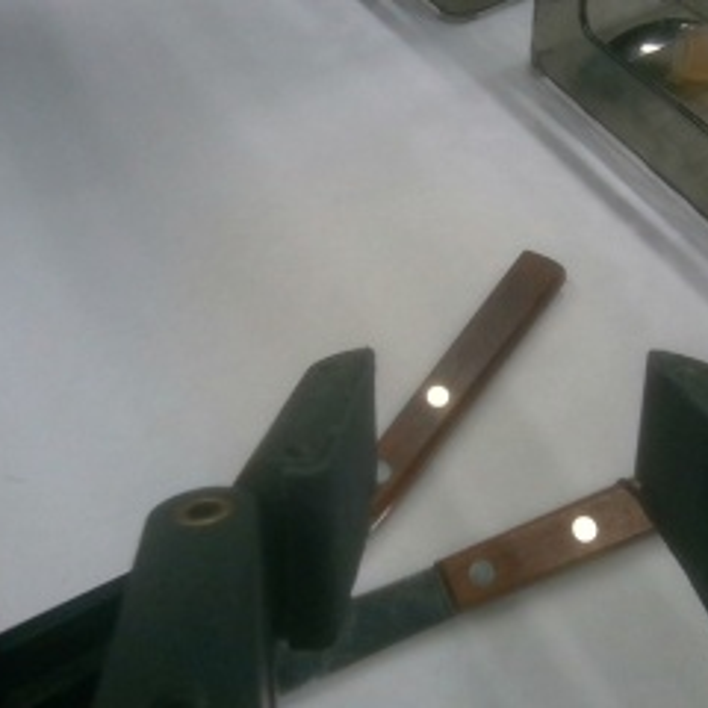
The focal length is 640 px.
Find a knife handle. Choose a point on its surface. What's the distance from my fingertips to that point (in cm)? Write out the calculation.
Where the fingertips would meet: pixel (501, 392), depth ≈ 11.2 cm
Knife handle: pixel (600, 523), depth ≈ 16.0 cm
Ahead = object depth − fingertip depth = 16.0 − 11.2 = 4.8 cm
Right of the fingertips ≈ 2.8 cm
Down from the fingertips ≈ 3.6 cm
Distance = √(ahead² + right² + down²) = √(4.8² + 2.8² + 3.6²) = 6.6 cm
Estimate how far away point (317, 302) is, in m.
0.21
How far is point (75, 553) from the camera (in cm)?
16.5
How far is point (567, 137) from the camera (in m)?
0.25
